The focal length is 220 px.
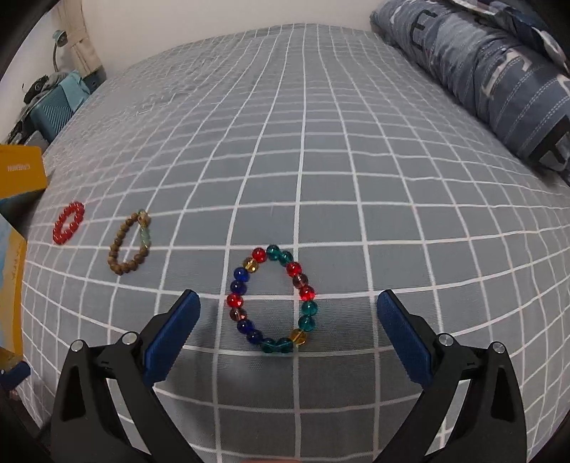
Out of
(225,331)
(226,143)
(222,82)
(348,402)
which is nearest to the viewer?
(348,402)

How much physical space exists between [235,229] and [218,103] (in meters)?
0.289

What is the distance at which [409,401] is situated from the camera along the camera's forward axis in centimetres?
9.1

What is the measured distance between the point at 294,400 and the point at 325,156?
0.686 ft

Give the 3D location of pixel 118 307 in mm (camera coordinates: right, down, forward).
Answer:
(-140, 61, 129)

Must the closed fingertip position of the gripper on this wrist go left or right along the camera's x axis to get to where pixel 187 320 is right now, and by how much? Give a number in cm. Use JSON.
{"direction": "left", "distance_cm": 5.3}

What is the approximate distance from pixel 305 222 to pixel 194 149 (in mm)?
177

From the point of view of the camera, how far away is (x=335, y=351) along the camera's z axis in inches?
4.58

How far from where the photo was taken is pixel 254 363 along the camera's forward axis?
11.4 cm

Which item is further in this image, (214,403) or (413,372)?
(214,403)

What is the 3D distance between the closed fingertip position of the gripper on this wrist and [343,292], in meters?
0.034

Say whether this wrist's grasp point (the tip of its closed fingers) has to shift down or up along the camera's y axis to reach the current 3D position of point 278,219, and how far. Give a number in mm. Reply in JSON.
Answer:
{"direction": "up", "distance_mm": 47}

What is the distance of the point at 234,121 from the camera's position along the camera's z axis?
10.83 inches

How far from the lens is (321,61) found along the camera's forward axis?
45.0cm

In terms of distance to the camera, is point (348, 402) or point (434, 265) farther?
point (434, 265)

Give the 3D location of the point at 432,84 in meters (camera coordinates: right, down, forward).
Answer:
(0.383, -0.398, 0.399)

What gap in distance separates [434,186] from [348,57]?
21.35 inches

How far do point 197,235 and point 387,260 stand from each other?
14.5 centimetres

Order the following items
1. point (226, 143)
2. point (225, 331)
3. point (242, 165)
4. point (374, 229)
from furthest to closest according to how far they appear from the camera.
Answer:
point (226, 143), point (242, 165), point (374, 229), point (225, 331)

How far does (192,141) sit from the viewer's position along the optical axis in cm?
25.2

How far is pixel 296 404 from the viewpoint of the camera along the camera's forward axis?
0.328ft

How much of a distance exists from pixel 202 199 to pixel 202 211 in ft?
0.049

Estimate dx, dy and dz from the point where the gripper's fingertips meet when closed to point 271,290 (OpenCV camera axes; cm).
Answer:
(-1.3, 0.1, 1.0)

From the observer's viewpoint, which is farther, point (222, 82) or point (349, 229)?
point (222, 82)

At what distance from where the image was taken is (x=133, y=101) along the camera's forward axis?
44.2cm

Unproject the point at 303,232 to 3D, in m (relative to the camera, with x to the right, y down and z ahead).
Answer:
(0.009, 0.000, 0.161)

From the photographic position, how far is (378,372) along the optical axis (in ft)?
0.348
